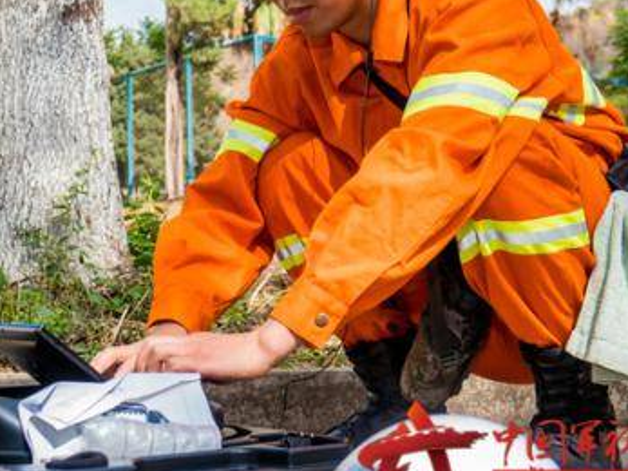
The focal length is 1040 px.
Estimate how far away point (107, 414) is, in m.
1.57
